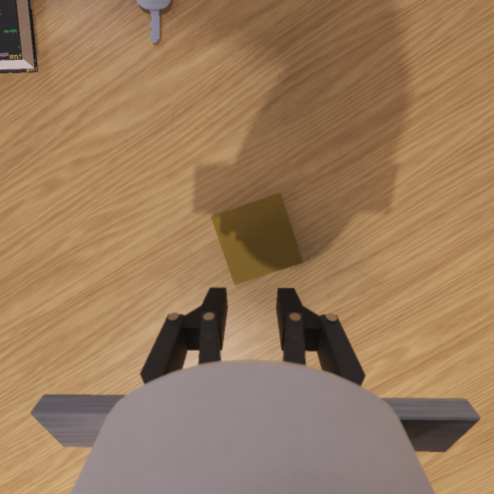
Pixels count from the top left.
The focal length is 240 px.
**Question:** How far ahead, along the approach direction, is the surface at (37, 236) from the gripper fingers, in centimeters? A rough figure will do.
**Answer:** Approx. 6cm.

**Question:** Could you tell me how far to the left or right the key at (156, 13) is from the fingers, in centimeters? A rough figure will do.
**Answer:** Just about 6cm left.

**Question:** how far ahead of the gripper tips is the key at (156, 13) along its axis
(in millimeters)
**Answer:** That'd be 121mm.

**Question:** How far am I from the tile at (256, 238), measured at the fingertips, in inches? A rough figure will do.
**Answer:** roughly 2in

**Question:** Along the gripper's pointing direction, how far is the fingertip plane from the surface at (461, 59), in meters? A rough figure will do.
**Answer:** I'd say 0.11m.

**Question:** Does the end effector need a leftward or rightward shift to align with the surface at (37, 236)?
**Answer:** Left, as far as I can tell.

